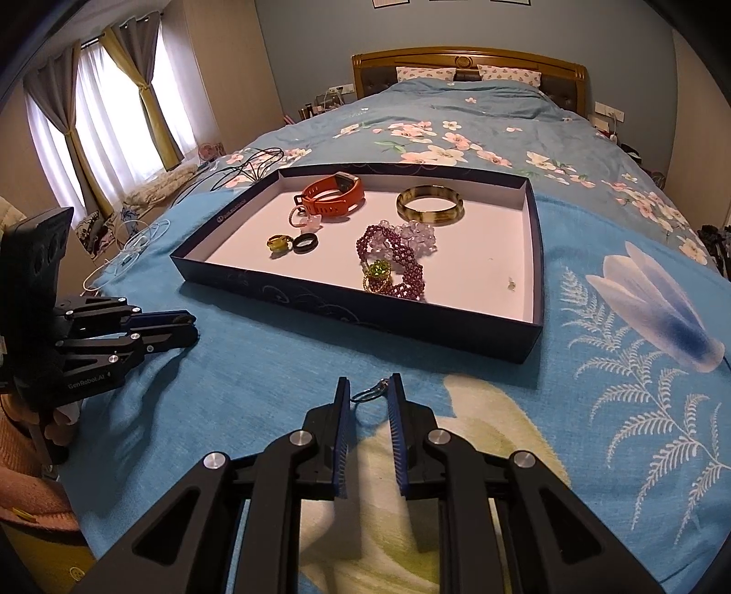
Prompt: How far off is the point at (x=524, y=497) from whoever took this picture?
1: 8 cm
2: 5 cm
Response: 2

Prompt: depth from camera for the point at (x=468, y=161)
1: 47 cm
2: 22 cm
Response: 1

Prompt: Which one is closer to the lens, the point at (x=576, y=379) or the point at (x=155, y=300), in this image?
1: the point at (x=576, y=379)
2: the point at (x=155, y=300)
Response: 1

